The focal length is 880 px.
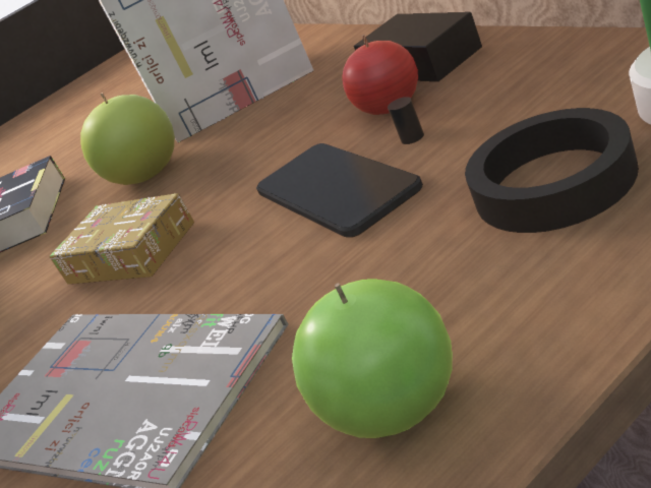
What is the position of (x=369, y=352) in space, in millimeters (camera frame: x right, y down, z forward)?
(19, 47, 383)

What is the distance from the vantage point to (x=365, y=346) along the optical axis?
1.261 ft

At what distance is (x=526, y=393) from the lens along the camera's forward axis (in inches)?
16.19

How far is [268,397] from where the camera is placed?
1.589 feet

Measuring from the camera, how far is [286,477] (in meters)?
0.428

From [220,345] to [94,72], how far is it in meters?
0.803

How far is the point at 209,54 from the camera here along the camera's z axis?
2.761 feet

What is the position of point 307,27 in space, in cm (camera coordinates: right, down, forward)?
(-2.0, -24.7, 100.9)

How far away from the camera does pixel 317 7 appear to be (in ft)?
3.904

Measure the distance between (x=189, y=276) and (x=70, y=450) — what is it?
0.560ft

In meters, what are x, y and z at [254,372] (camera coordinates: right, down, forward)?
(-0.040, 0.074, 0.506)

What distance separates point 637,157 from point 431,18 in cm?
29.3

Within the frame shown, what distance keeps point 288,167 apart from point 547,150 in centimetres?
21.3

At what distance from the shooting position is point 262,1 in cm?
83.9

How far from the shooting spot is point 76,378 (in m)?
0.560

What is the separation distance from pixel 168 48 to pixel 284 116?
0.420 ft

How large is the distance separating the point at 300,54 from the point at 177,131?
0.469ft

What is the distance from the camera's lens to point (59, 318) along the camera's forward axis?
658 millimetres
